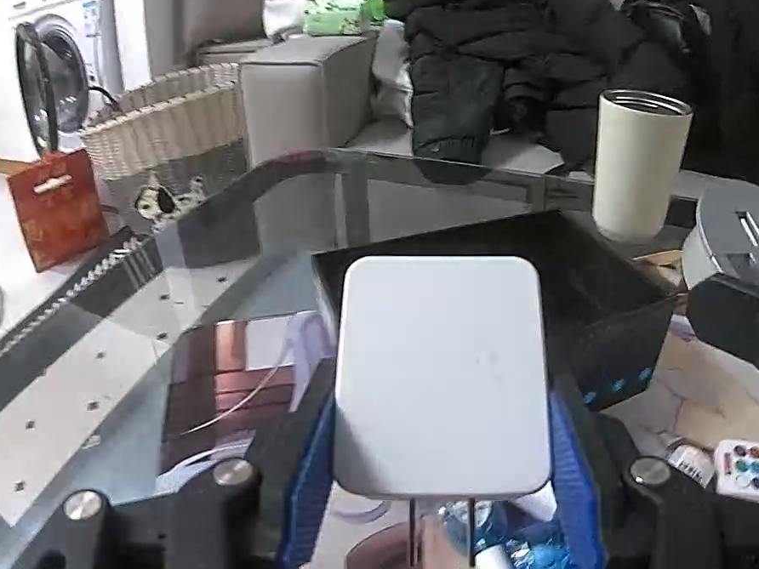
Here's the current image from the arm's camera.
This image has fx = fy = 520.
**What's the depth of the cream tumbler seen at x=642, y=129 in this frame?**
41.2 cm.

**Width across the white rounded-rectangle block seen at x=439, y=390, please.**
4.5 cm.

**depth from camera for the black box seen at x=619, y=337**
26.2 cm.

